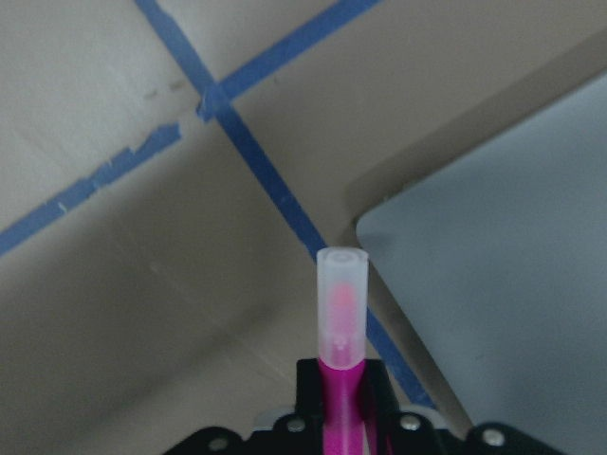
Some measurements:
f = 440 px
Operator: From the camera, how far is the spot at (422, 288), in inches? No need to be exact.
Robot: ~8 in
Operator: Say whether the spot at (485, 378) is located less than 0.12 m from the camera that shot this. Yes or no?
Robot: no
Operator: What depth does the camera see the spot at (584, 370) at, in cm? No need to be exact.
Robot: ~22 cm
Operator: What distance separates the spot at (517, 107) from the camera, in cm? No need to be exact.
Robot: ~20 cm
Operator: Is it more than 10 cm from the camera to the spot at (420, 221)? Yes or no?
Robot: yes
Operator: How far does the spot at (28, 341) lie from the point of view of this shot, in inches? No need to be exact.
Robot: ~9 in
